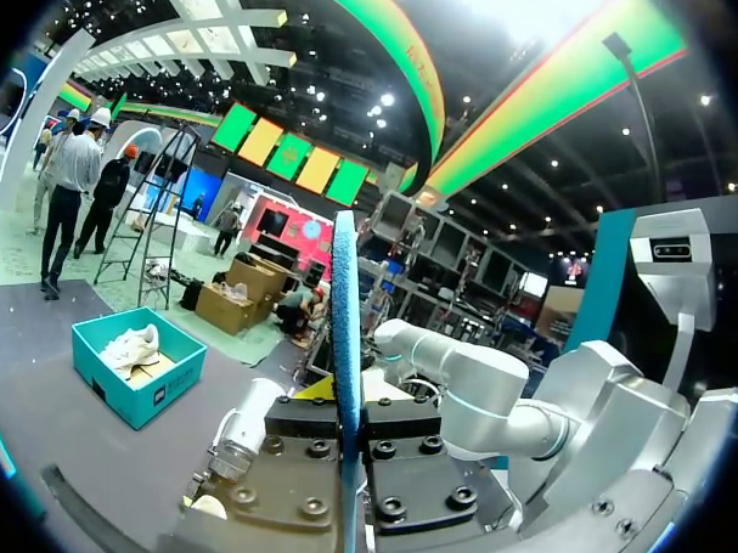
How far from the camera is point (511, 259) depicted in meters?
2.439

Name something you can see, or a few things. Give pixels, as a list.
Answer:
- insole (345,305)

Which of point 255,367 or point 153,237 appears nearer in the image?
point 255,367

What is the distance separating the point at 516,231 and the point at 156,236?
30.162 ft

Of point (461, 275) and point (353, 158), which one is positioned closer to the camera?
point (461, 275)

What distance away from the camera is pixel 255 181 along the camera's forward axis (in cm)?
640.1

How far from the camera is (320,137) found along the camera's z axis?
6529 mm

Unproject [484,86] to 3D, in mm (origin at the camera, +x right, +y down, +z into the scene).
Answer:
(2097, -3423, 3357)

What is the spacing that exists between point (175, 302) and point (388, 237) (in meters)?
2.756

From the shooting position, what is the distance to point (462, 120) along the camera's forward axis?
14.642ft

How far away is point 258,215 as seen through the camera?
6.010 metres

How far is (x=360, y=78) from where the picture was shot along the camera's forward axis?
4.211 meters

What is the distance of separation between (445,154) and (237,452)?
623.2 cm

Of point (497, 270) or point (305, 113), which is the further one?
point (305, 113)

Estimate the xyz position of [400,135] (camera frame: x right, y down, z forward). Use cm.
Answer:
(78.2, -344.4, 559.4)

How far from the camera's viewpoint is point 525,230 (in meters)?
6.627

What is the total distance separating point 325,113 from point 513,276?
20.168 feet

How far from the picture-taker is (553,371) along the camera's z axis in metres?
0.448
